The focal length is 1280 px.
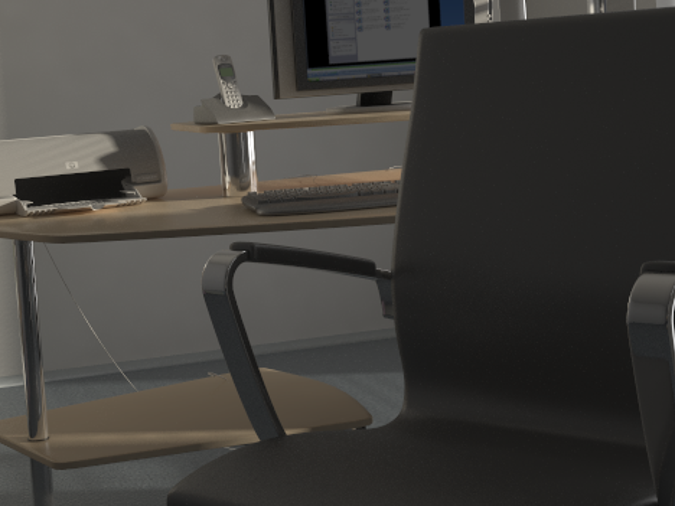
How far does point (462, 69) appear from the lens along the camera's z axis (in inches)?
71.9

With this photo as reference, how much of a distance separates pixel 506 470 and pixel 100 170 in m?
1.57

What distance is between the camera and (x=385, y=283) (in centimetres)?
188

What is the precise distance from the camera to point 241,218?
2.35m

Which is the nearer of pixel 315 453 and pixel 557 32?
pixel 315 453

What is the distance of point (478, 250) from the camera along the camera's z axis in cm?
176

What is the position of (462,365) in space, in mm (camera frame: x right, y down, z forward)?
(169, 153, 1807)

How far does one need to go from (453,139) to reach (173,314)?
2.76 metres

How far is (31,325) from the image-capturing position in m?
2.55

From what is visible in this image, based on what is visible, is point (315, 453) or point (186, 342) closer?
point (315, 453)

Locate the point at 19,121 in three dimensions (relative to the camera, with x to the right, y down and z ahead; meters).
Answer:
(-1.06, -0.44, 4.17)

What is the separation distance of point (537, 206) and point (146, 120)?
2.79 metres

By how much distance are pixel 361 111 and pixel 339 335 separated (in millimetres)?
1910

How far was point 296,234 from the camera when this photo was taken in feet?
15.0

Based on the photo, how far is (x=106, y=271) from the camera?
4.34 meters

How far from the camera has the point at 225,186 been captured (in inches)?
108

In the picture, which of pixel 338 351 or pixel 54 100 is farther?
pixel 338 351

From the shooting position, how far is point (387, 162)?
4.66 meters

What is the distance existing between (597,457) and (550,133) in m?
0.42

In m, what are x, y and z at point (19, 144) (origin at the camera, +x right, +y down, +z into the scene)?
(-0.68, -0.23, 2.68)

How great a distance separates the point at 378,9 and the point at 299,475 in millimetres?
1609

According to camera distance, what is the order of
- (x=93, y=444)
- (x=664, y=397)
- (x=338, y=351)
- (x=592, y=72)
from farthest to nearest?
(x=338, y=351) > (x=93, y=444) > (x=592, y=72) > (x=664, y=397)

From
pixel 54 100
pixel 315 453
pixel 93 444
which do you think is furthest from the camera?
pixel 54 100
